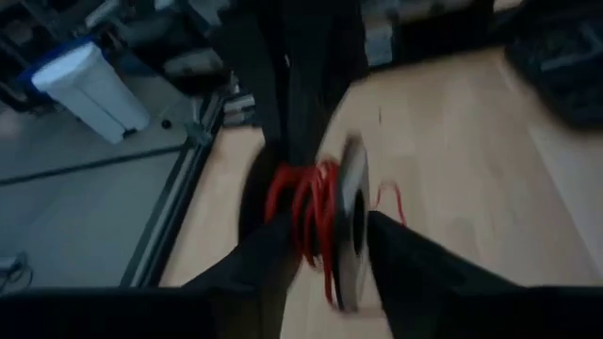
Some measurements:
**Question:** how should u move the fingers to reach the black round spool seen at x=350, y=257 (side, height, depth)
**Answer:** Go 0.6 centimetres right, 0.5 centimetres down and 1.2 centimetres back.

